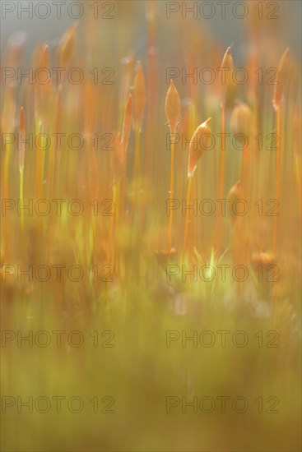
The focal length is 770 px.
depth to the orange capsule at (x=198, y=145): 86mm
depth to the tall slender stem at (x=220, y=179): 88mm
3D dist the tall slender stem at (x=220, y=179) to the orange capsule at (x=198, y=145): 5mm
